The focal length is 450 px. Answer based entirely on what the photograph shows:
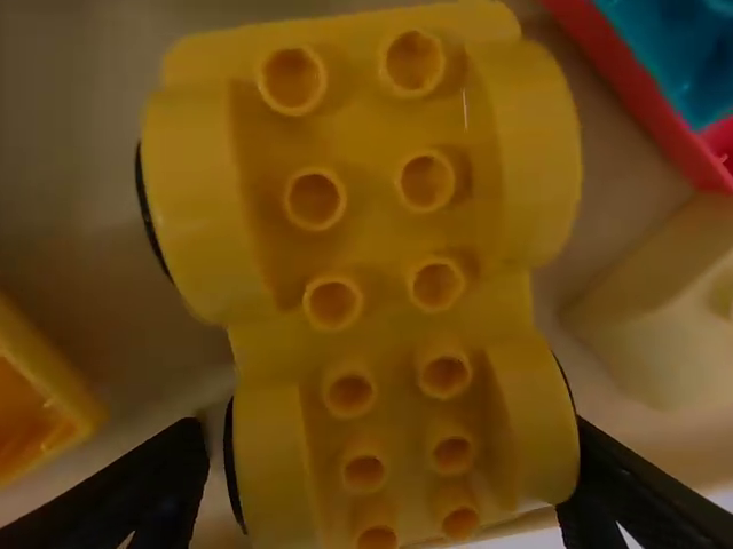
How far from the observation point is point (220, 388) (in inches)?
3.81

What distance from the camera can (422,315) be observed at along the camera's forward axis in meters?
0.071

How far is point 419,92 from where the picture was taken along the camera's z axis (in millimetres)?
60

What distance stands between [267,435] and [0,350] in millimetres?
40

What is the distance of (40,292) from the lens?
0.086m

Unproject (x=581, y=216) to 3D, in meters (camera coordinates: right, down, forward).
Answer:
(0.044, -0.014, 0.097)

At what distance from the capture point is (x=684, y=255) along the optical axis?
0.294ft

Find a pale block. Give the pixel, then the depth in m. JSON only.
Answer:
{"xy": [659, 315], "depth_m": 0.086}

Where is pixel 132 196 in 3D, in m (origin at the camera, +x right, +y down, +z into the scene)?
(-0.046, -0.015, 0.083)

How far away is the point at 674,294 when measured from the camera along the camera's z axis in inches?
3.37

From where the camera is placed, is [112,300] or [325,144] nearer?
[325,144]

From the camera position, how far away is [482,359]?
0.075 metres

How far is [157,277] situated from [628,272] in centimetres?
9.9

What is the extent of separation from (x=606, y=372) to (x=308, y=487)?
8.0cm

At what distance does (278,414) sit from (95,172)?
56mm

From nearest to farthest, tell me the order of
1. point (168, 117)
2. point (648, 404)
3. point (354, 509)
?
point (168, 117) < point (354, 509) < point (648, 404)

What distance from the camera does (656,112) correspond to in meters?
0.083

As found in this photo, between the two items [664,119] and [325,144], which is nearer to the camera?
[325,144]
